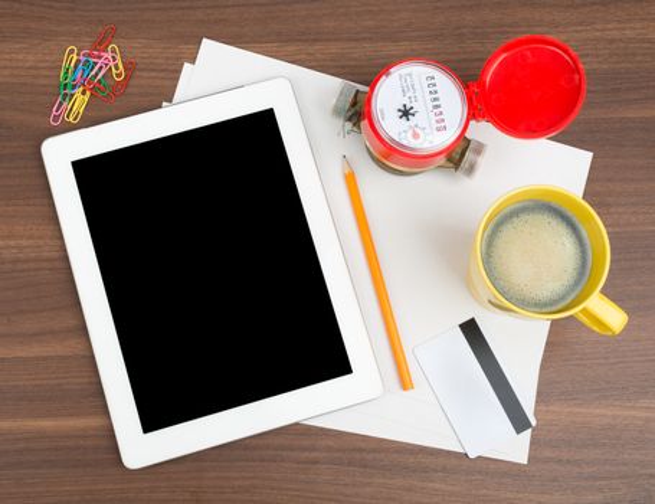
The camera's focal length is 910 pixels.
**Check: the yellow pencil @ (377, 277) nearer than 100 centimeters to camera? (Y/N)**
Y

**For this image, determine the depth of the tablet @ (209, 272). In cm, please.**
Roughly 63.8 centimeters.

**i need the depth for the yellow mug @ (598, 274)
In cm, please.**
About 58.5 centimeters from the camera.

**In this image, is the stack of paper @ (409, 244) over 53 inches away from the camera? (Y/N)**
N

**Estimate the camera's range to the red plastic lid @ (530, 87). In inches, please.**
23.4 inches.

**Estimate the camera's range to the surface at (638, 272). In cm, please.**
It's roughly 65.7 centimeters from the lens.

